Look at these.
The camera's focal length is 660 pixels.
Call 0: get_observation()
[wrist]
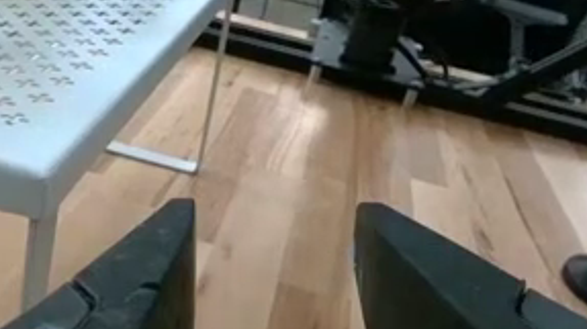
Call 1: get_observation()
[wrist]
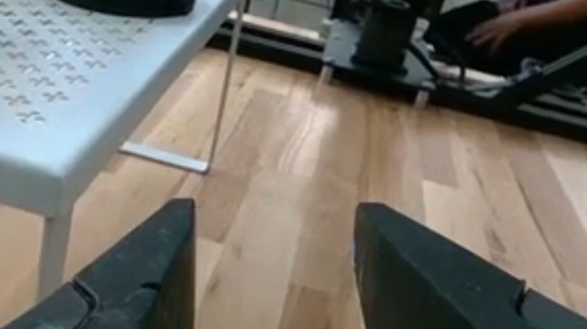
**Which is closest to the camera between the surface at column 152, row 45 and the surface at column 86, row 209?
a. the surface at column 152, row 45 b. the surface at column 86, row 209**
a.

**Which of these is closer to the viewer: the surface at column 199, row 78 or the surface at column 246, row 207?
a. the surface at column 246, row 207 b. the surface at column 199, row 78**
a.

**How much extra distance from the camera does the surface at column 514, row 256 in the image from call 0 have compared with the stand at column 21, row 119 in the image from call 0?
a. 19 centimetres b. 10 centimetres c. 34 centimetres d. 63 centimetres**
c.

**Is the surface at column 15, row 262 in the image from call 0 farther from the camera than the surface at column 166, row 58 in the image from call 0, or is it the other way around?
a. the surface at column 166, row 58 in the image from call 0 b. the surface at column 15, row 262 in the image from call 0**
b.

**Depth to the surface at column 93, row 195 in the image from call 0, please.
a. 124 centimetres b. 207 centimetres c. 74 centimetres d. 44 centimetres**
d.

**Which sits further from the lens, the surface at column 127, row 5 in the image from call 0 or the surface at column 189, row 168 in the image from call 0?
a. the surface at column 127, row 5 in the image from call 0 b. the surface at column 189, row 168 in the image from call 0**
b.

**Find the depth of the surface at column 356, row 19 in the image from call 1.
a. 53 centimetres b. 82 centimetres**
b.

